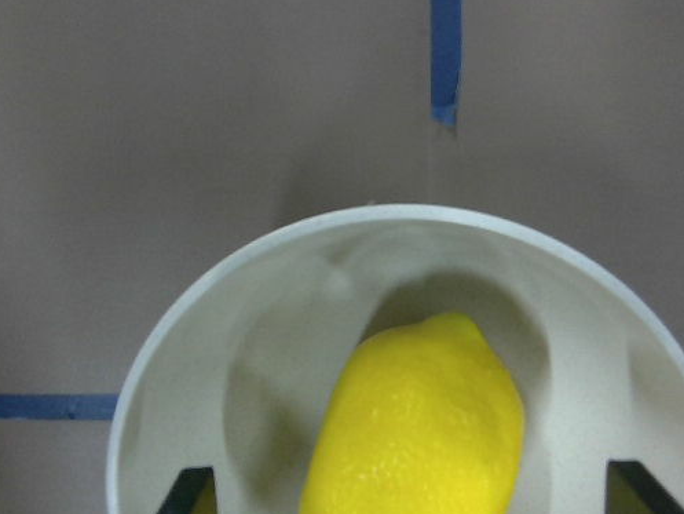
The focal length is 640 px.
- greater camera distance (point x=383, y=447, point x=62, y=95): point x=62, y=95
